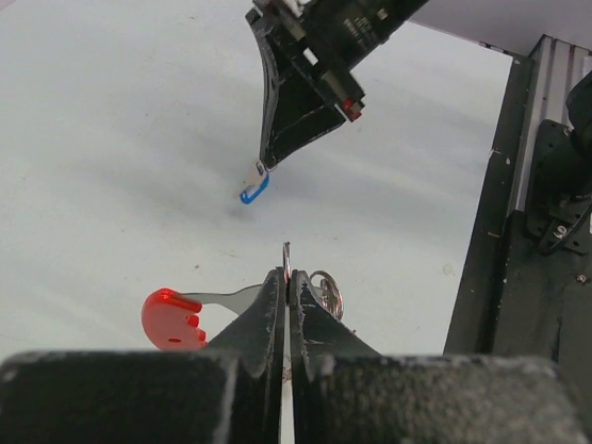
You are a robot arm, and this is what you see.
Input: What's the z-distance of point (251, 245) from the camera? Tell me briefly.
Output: Point (251, 245) lies at roughly 0.428 metres from the camera.
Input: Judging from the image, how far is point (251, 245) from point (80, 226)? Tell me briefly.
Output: The Euclidean distance from point (251, 245) to point (80, 226) measures 0.176 metres.
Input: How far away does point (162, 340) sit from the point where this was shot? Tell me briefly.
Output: Point (162, 340) has a depth from the camera of 0.194 metres.
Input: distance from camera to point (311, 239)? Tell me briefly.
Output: The z-distance from the camera to point (311, 239) is 0.439 metres.
